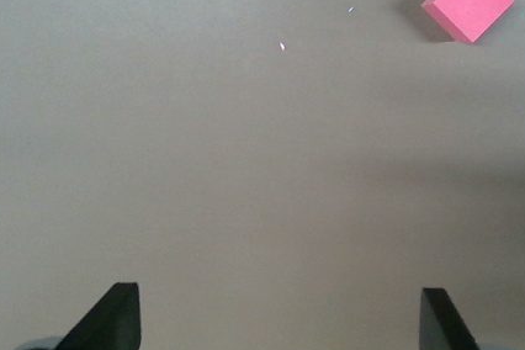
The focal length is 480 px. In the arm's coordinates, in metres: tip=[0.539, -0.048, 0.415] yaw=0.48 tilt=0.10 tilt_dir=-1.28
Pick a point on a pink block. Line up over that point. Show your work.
Pink block: pixel (470, 1)
Where the gripper would land: (308, 117)
Offset right in the image ≈ 0.171 m
Offset up in the image ≈ 0.129 m
Image right, in the arm's axes = (cos(yaw), sin(yaw)) = (cos(0.48), sin(0.48)) = (0.887, 0.462)
Image up, in the arm's axes = (-sin(yaw), cos(yaw)) = (-0.462, 0.887)
Move = offset right × image right + offset up × image up = 0.171 × (0.887, 0.462) + 0.129 × (-0.462, 0.887) = (0.092, 0.193) m
Target = tip + move = (0.539, -0.048) + (0.092, 0.193) = (0.631, 0.145) m
Length of the move = √(0.092² + 0.193²) = 0.214 m
Already lined up (within 0.02 m)? 0.214 ≥ 0.02, so no
